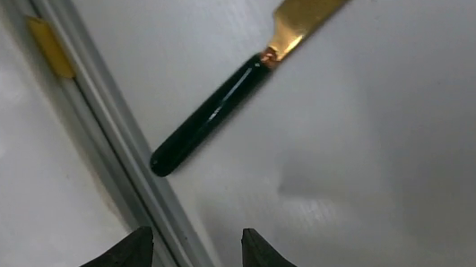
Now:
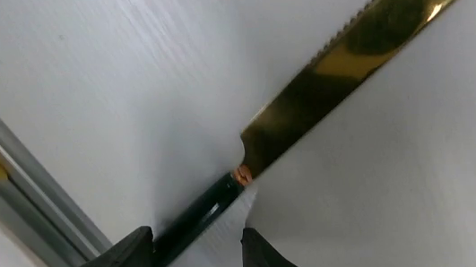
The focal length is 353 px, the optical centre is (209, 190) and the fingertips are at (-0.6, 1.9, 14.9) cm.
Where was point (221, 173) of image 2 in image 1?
[250, 58]
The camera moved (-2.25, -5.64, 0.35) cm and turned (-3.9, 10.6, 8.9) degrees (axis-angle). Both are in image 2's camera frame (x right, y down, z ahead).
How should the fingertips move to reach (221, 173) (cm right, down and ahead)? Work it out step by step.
In image 1: (250, 58)
Lens distortion: small
With the camera's turn undone = (250, 58) rotated by (3.9, -10.6, -8.9) degrees = (161, 30)
Shift in y = 30 − 173 = -143 px
Pixels from centre = 30 − 190 = -160 px
Depth = (focal length × move down − pixels from centre × move ahead) ÷ shift = (353 × (-5.64) − (-160) × 0.35) ÷ (-143) = (-1990.92 − (-56)) ÷ (-143) = -1934.92 ÷ (-143) = 13.5 cm
Right of the camera = (x − centre x) × depth ÷ focal length = (221 − 209) × 13.5 ÷ 353 = 0.5 cm
Down from the camera = (y − centre y) × depth ÷ focal length = (173 − 190) × 13.5 ÷ 353 = -0.7 cm
Offset = (right, down, depth) − fingertips = (0.5, -0.7, 13.5) − (-0.6, 1.9, 14.9) = (1.1, -2.6, -1.4) cm
Between the fingers? no
